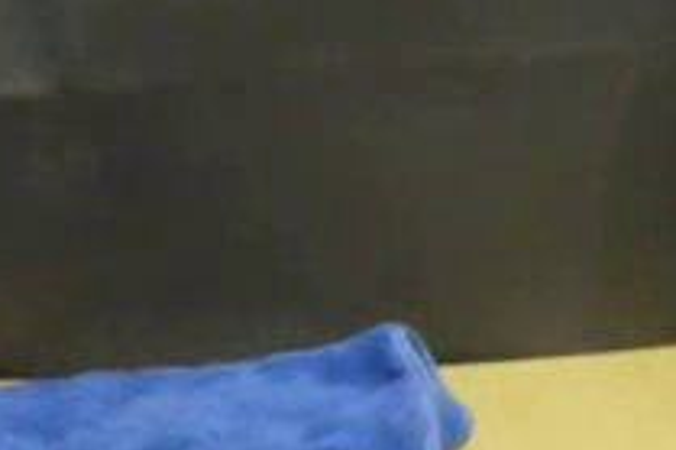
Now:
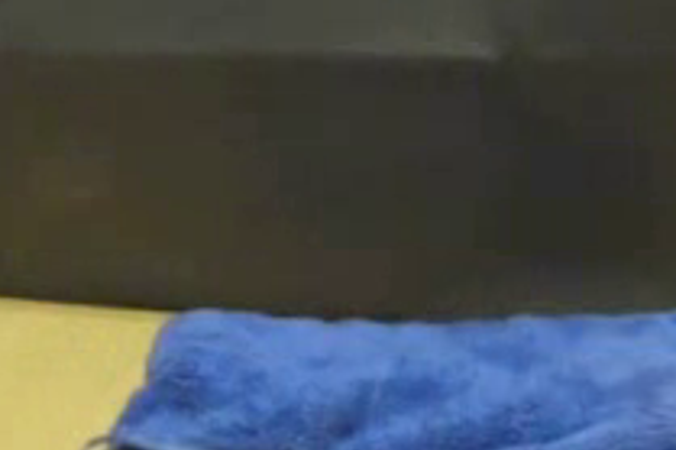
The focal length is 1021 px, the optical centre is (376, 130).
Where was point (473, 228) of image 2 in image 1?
[57, 274]
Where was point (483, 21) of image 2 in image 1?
[32, 51]
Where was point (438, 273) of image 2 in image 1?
[30, 324]
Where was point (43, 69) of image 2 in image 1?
out of view
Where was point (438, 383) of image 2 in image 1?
out of view
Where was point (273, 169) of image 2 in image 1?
out of view
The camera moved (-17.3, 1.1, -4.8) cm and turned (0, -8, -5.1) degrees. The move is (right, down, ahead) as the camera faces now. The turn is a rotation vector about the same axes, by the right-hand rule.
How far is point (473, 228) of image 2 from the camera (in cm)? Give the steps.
Same point in image 1: (57, 274)
Lens distortion: too large to triangulate
Depth ≈ 63.3 cm
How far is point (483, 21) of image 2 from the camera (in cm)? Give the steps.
Same point in image 1: (32, 51)
Lens distortion: too large to triangulate
Depth ≈ 61.0 cm
